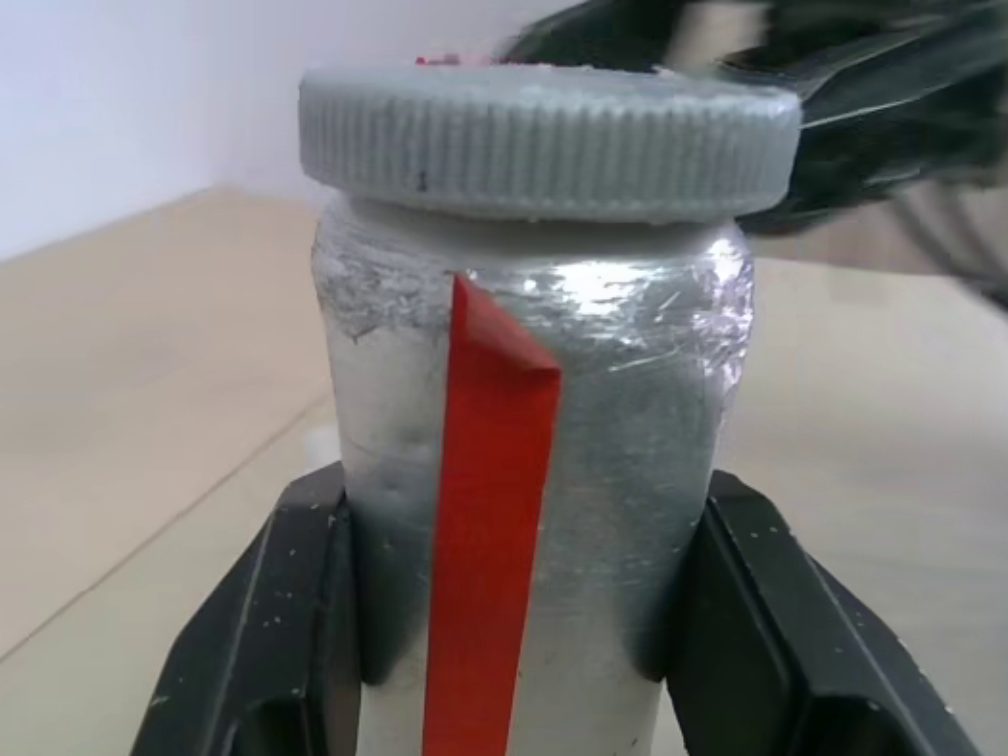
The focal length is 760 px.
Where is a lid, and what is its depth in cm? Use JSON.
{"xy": [542, 139], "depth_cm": 5.7}
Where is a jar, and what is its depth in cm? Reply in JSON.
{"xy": [584, 440], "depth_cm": 6.4}
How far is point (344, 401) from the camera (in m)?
0.073
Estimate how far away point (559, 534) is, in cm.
6.8
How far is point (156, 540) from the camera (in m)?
0.308
